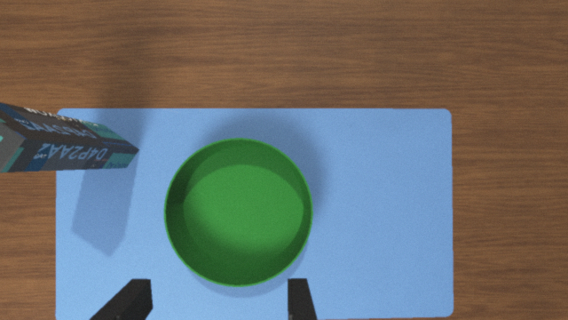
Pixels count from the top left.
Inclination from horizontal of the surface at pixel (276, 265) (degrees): 84
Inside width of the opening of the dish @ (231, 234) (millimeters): 134
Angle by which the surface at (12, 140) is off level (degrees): 1
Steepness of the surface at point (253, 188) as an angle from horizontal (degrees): 0
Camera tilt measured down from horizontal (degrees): 88
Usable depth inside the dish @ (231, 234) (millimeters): 35
